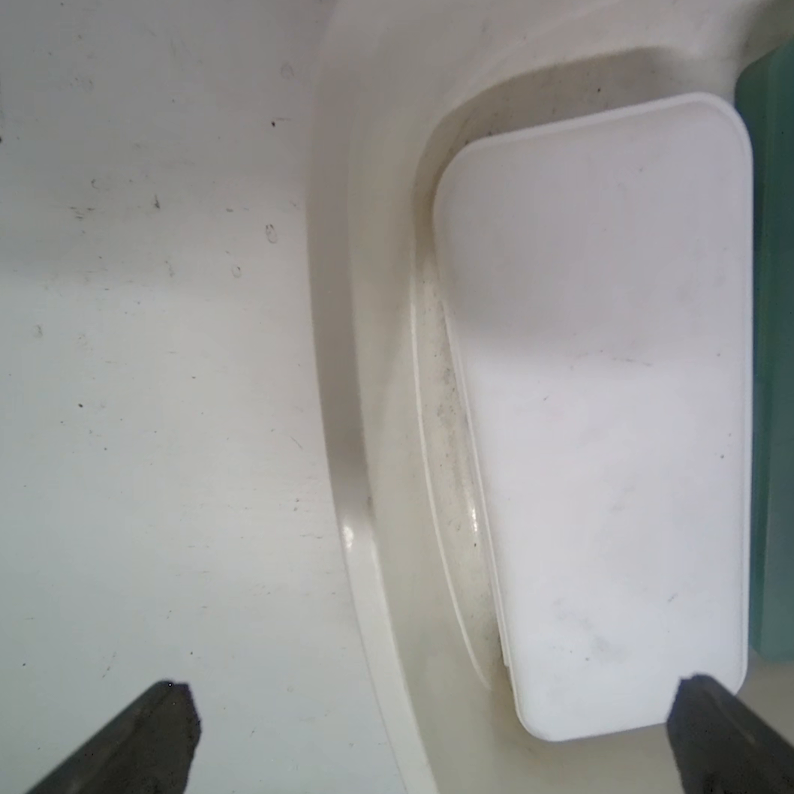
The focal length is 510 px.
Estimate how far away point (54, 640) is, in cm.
21.2
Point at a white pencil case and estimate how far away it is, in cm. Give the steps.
Location: (597, 401)
Edge pixels: (582, 117), (661, 721)
Apparent span = sqrt((661 - 582)**2 + (721 - 117)**2) = 609 px
Real span ~ 19.8 cm
Depth = focal length * real span / apparent span = 510 * 19.8 / 609 = 16.6 cm
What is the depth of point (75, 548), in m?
0.199
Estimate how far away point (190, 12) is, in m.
0.148
